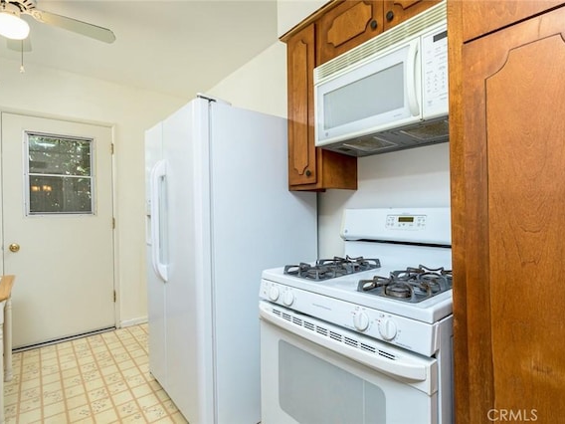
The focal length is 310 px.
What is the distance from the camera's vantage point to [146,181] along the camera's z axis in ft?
6.85

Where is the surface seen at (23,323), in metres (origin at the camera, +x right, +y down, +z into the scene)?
(-2.22, 0.96, 2.68)

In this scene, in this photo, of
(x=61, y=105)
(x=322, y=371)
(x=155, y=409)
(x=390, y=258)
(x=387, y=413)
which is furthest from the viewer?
(x=61, y=105)

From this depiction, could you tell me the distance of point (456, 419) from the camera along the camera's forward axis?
0.80m

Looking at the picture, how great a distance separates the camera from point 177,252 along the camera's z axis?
1711mm

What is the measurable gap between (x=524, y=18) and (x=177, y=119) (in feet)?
4.85

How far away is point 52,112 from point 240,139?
2182 mm

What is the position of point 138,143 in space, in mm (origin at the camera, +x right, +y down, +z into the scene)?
(-1475, -699, 3218)

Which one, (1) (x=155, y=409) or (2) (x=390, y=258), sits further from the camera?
(1) (x=155, y=409)

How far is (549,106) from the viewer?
2.05 ft

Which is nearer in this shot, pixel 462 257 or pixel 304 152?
pixel 462 257

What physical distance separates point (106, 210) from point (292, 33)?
7.91 feet

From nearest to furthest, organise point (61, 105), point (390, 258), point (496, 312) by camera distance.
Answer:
1. point (496, 312)
2. point (390, 258)
3. point (61, 105)

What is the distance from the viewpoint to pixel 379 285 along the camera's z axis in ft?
3.49

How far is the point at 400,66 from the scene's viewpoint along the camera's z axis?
1.22 m

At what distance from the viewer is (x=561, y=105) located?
61 cm

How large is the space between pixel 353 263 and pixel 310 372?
528mm

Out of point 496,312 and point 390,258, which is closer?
point 496,312

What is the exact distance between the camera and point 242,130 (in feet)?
5.40

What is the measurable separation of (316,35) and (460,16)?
38.9 inches

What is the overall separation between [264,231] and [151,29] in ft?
5.35

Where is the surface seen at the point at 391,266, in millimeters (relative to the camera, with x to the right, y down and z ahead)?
(532, 265, 1534)

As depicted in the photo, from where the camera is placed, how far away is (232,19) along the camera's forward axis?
2.08m
